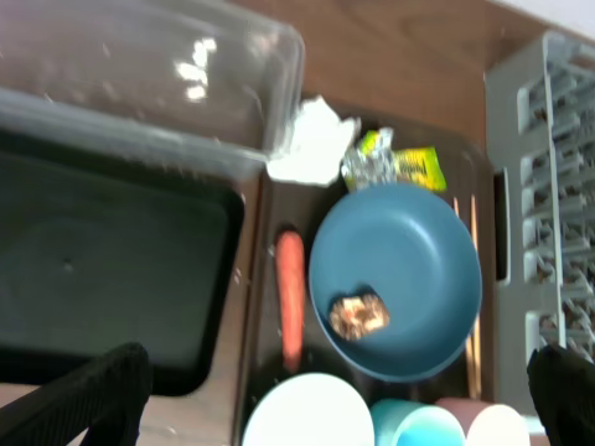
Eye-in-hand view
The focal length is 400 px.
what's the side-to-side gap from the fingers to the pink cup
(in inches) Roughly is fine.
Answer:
6 inches to the right
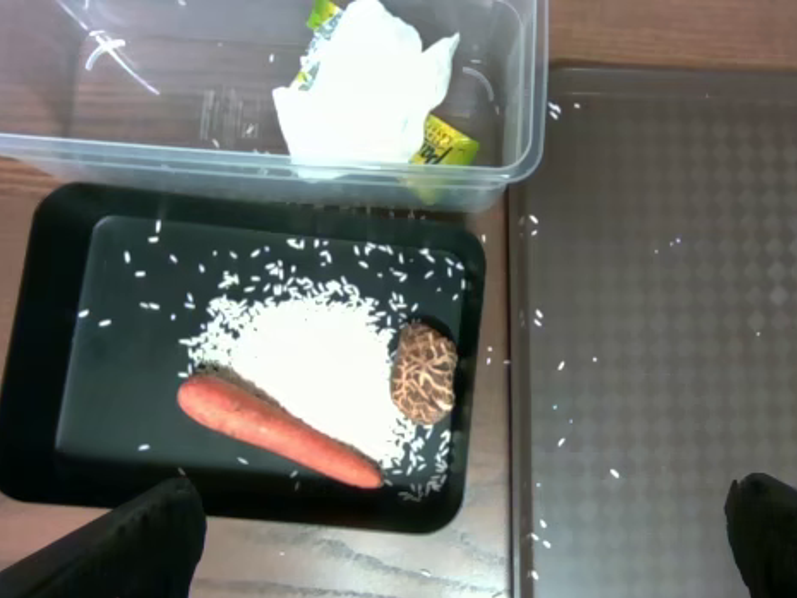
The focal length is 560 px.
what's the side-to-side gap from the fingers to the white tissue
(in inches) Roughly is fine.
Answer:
3 inches to the left
